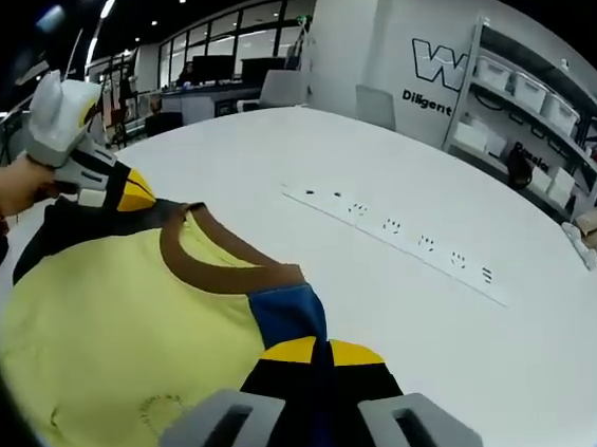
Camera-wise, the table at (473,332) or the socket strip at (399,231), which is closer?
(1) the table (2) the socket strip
(1)
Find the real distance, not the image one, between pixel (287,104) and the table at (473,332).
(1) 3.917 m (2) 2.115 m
(2)
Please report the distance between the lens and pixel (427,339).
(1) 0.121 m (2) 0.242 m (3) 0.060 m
(1)
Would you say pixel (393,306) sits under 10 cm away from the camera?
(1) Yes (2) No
(2)
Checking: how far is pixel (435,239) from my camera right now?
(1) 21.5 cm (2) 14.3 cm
(1)
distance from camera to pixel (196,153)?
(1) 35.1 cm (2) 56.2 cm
(1)
